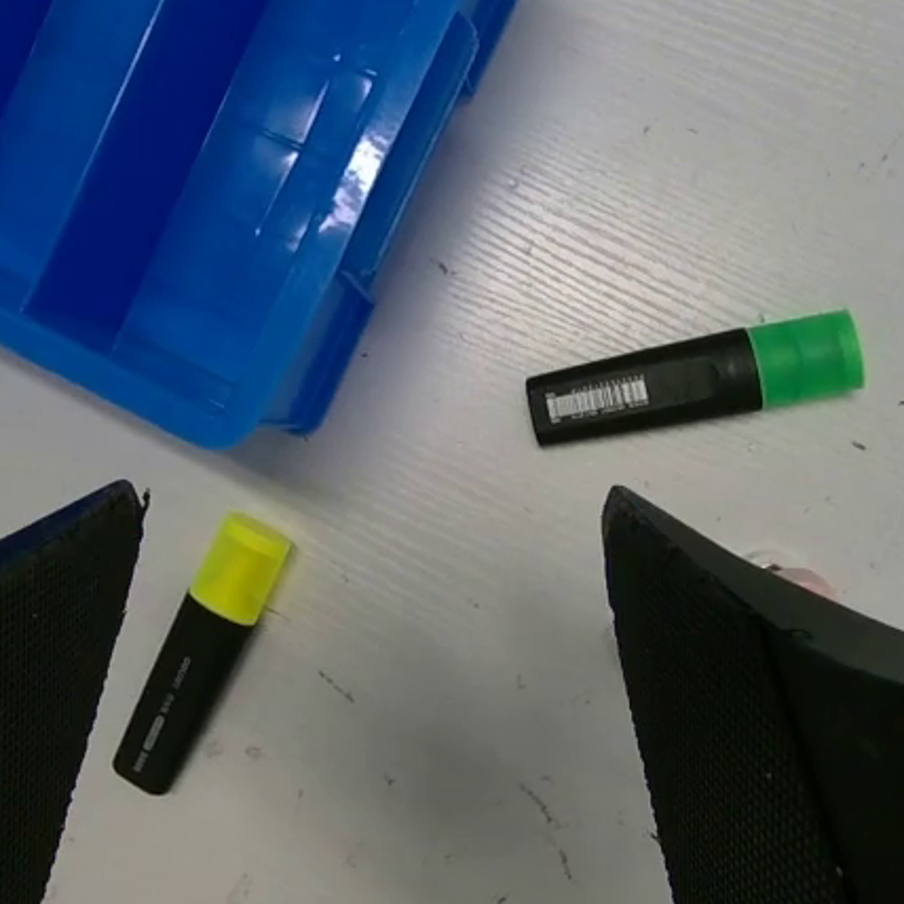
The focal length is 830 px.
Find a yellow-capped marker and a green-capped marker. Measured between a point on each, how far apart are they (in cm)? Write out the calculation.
Yellow-capped marker: at (201, 653), depth ≈ 28.9 cm
Green-capped marker: at (700, 379), depth ≈ 26.3 cm
Difference across the image ≈ 19.1 cm
Depth difference = 28.9 − 26.3 = 2.6 cm
Distance = √(difference across the image² + depth difference²) = √(19.1² + 2.6²) = 19.3 cm
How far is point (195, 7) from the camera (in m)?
0.265
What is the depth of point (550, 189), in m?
0.289
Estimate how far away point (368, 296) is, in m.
0.285
